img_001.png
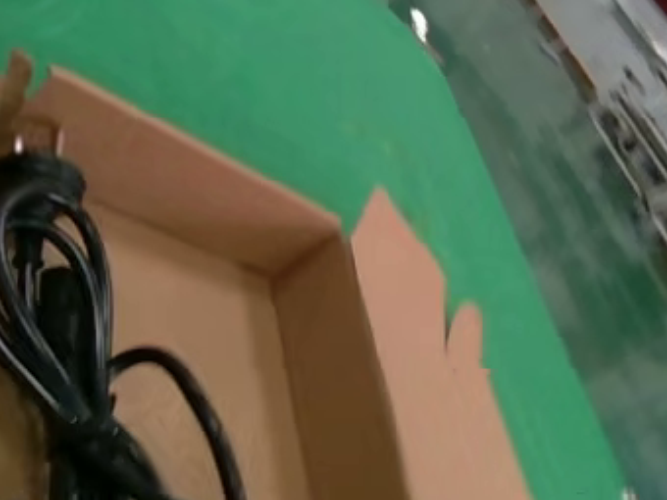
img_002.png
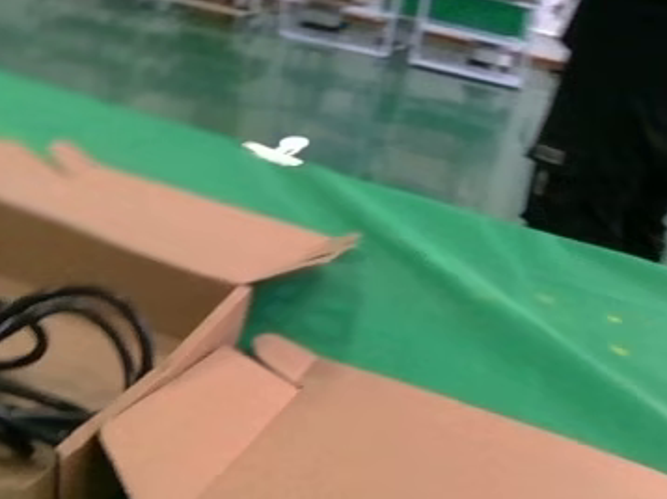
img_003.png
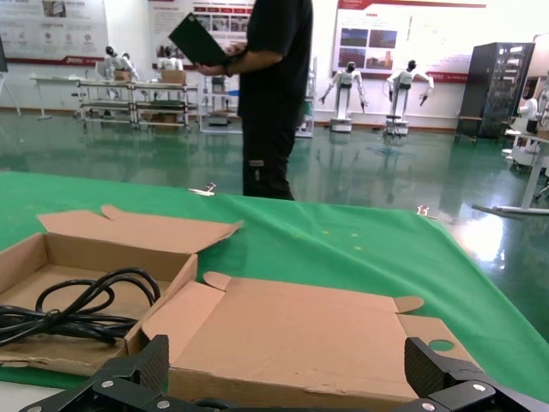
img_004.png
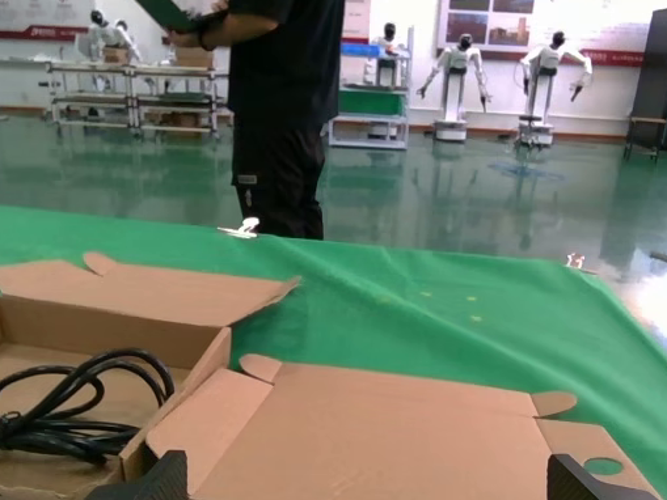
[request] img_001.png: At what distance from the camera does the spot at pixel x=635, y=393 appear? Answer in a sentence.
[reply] Looking through the camera, the spot at pixel x=635, y=393 is about 343.2cm away.
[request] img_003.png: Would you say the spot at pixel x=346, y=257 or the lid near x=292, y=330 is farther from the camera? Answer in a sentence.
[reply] Comparing the spot at pixel x=346, y=257 with the lid near x=292, y=330, the object at greater depth is the spot at pixel x=346, y=257.
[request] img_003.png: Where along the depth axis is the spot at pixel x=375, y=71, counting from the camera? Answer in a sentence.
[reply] Relative to the camera, the spot at pixel x=375, y=71 sits at a depth of 586.8cm.
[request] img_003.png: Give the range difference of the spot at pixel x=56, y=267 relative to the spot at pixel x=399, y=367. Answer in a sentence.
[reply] The spot at pixel x=56, y=267 sits deeper in the scene than the spot at pixel x=399, y=367, by 18.9cm.
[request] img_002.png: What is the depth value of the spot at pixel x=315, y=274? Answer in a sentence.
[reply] From where the picture was taken, the spot at pixel x=315, y=274 is about 59.7cm away.
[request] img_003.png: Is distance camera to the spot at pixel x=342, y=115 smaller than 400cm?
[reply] No.
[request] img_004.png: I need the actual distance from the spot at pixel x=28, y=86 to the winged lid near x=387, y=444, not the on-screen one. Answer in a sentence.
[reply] The distance of the spot at pixel x=28, y=86 from the winged lid near x=387, y=444 is about 710.3cm.
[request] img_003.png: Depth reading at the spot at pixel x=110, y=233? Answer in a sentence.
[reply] In camera coordinates, the spot at pixel x=110, y=233 has a depth of 56.0cm.
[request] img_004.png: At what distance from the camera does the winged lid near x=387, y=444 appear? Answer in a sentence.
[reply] The depth of the winged lid near x=387, y=444 is 38.2cm.
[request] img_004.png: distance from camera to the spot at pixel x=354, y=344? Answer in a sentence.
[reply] The image puts the spot at pixel x=354, y=344 at a depth of 56.8cm.
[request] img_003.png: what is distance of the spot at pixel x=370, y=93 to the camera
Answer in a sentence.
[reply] The distance between the lens and the spot at pixel x=370, y=93 is 600.1cm.
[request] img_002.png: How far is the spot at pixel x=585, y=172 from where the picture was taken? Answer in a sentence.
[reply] Seen from the camera, the spot at pixel x=585, y=172 lies at a depth of 136.7cm.
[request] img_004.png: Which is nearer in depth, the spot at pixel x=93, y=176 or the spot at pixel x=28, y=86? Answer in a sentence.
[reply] Of the two, the spot at pixel x=93, y=176 and the spot at pixel x=28, y=86, the one nearest the camera is the spot at pixel x=93, y=176.
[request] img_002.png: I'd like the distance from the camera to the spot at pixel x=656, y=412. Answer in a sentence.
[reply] The distance from the camera to the spot at pixel x=656, y=412 is 49.8cm.
